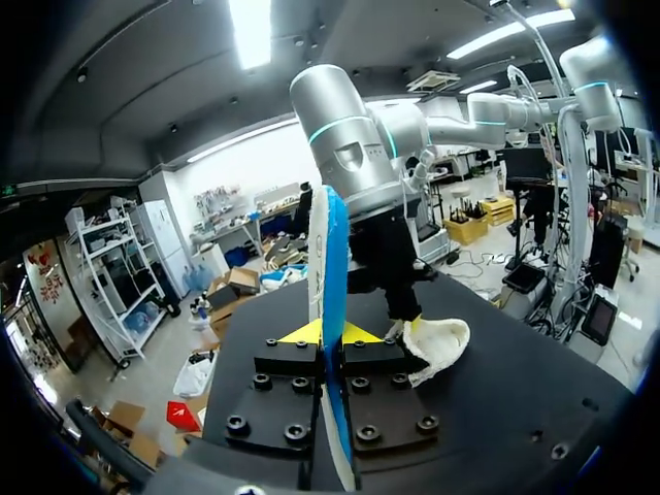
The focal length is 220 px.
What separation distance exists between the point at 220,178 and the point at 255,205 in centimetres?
103.2

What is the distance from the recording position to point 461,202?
2.465m

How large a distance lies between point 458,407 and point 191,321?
2.099 metres

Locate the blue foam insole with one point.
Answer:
[332, 248]

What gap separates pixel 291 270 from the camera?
1.360 meters

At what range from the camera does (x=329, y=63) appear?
2.760m

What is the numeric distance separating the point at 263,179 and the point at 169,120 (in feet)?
8.233

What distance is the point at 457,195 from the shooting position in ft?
8.683

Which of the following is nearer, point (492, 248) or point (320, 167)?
point (320, 167)

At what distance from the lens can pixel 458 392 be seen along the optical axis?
24.2 centimetres

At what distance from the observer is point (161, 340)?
6.565 ft

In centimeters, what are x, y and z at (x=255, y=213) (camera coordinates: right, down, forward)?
(-153.3, -55.4, 414.7)

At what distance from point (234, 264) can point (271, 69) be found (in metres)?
3.784

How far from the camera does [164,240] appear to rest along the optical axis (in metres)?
3.155

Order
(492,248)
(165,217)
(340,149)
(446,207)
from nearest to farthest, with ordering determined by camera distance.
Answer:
(340,149), (492,248), (446,207), (165,217)

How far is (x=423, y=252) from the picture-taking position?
185.5 cm

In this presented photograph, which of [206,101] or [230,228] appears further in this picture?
[230,228]

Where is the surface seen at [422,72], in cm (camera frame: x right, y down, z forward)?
(214.3, -402.3, 369.2)
